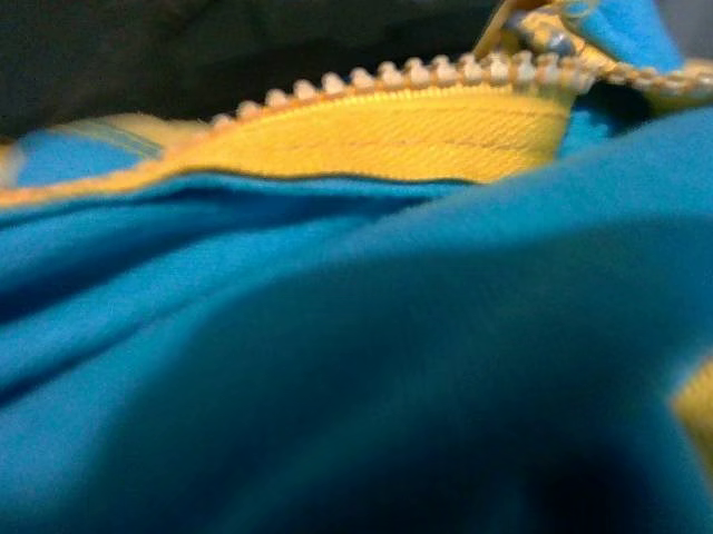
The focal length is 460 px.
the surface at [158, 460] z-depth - 2.5 inches
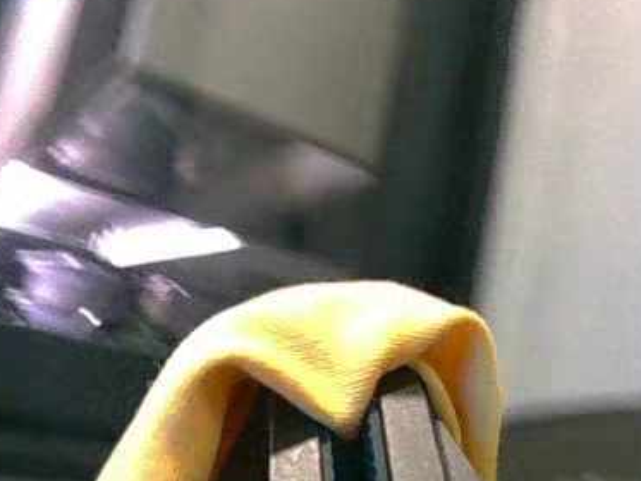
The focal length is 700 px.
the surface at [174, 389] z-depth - 2.9 inches
